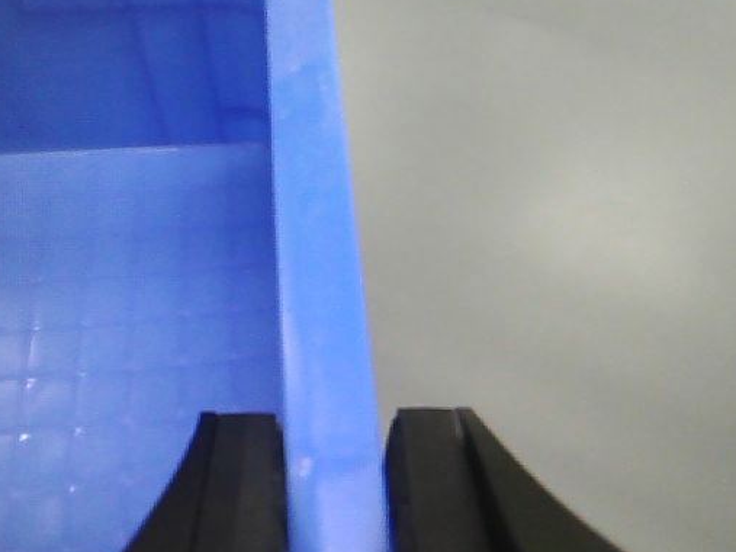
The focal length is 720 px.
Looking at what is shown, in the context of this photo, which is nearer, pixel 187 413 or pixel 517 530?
pixel 517 530

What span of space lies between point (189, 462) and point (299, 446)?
0.73 inches

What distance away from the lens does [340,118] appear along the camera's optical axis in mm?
145

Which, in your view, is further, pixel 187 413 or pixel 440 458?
pixel 187 413

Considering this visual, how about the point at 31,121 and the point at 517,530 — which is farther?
the point at 31,121

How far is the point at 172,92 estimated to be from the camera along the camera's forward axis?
263mm

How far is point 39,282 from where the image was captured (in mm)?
300

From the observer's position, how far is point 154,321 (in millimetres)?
299

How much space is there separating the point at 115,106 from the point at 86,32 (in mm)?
28

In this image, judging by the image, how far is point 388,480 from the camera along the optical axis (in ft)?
0.369

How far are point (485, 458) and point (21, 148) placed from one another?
26.8 cm

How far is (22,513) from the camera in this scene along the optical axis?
0.254 meters

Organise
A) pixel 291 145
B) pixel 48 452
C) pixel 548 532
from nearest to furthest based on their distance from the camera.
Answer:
pixel 548 532 → pixel 291 145 → pixel 48 452

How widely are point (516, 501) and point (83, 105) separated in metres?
0.239

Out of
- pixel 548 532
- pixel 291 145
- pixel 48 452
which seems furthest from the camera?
pixel 48 452

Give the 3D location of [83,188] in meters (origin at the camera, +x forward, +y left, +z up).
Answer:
(0.320, 0.128, 0.039)

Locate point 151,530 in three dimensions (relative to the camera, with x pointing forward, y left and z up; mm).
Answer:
(87, 26, -31)

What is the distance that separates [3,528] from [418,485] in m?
0.208

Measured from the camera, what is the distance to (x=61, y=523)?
0.849 feet

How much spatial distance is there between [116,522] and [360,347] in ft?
0.581

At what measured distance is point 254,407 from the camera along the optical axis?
272 millimetres

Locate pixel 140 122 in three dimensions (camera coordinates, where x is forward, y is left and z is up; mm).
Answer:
(281, 90, 60)

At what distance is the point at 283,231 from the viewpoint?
0.136m
